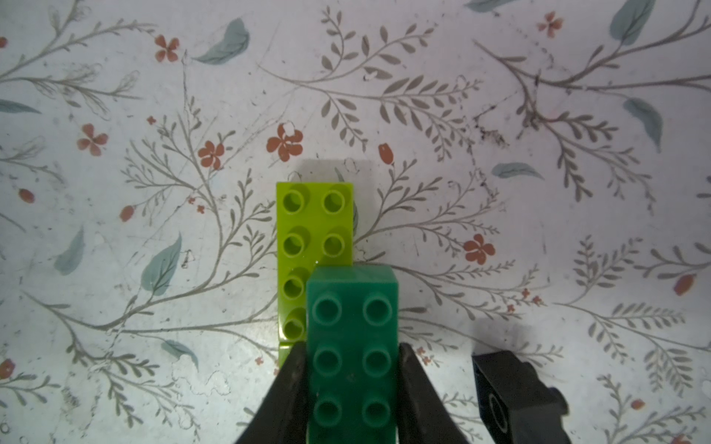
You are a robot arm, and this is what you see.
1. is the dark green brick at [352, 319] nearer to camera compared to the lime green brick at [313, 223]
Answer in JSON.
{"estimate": true}
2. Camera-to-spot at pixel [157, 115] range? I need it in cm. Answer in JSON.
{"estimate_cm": 11.9}
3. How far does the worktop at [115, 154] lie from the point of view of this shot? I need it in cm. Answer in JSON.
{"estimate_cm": 12.1}
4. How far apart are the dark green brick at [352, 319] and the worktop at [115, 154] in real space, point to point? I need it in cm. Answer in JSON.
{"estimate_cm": 13.6}
